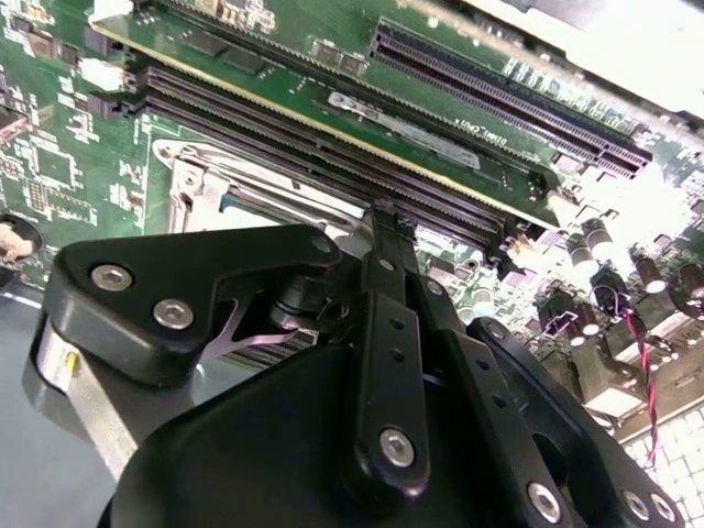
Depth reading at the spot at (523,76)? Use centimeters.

12.6 cm

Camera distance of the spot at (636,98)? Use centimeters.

12.5 cm

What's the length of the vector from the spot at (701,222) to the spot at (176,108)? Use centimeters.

18.2 cm

